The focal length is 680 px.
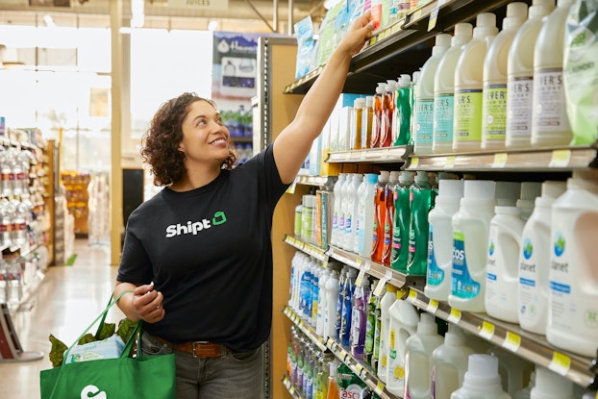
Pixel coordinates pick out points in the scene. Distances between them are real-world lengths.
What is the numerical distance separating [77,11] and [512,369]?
50.7 ft

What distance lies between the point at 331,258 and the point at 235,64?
4.57 m

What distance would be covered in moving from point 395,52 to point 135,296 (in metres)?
1.42

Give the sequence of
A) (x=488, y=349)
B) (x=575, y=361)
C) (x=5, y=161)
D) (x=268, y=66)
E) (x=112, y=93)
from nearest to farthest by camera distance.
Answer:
(x=575, y=361) < (x=488, y=349) < (x=268, y=66) < (x=5, y=161) < (x=112, y=93)

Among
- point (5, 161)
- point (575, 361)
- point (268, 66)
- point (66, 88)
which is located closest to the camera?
point (575, 361)

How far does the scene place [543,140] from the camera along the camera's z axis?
1.53 m

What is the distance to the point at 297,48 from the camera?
4.65 m

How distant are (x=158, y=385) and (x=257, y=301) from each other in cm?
50

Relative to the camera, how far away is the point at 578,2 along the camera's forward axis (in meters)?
1.41

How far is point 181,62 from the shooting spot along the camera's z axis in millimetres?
16938

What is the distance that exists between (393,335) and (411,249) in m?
0.37

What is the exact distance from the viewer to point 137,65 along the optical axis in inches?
683

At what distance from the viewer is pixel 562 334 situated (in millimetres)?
1438

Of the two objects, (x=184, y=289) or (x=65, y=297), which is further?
(x=65, y=297)

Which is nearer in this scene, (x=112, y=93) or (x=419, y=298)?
(x=419, y=298)

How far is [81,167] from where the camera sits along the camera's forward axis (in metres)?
21.6

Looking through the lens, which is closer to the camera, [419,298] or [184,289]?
[419,298]

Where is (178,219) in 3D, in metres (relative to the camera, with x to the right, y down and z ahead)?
(-0.47, 0.08, 2.66)

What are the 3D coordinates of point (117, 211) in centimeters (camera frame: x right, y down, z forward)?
(-351, 22, 1327)

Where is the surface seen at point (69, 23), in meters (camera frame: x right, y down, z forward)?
(-6.02, -4.62, 17.95)

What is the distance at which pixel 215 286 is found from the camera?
2.64 metres

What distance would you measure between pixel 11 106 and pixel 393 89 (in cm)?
848

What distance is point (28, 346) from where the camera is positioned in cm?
699
